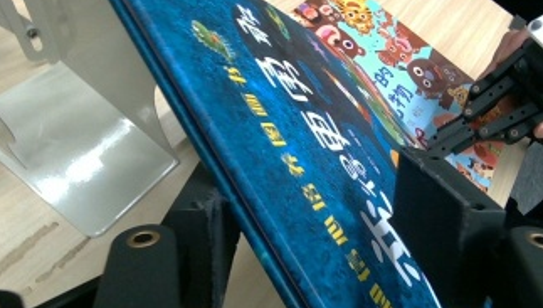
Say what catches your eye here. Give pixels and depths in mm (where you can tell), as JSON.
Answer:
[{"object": "large blue picture book", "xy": [310, 135]}, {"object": "white metal expanding book stand", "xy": [74, 140], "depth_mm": 286}]

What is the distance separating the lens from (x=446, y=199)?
0.08 m

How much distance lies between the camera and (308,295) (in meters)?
0.07

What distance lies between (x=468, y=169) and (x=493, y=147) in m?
0.05

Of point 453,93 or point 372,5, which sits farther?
point 372,5

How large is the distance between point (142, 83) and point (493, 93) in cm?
28.2

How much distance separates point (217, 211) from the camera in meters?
0.08

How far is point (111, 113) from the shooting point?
0.30 meters

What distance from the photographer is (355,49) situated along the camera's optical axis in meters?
0.37

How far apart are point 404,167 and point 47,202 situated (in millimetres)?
255

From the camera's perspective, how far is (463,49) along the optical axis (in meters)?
0.47

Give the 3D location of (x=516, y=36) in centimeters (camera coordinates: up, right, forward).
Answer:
(10.3, 21.5, 30.7)

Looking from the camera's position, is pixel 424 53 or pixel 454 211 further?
pixel 424 53

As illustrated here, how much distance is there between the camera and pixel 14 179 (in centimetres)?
26.5

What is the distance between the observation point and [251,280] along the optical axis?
27.3cm

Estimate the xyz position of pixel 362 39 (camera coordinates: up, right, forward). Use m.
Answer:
(0.120, 0.096, 0.378)

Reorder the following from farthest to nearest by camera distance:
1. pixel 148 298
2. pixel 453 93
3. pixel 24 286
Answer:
pixel 453 93 → pixel 24 286 → pixel 148 298

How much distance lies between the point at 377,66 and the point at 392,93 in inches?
1.32
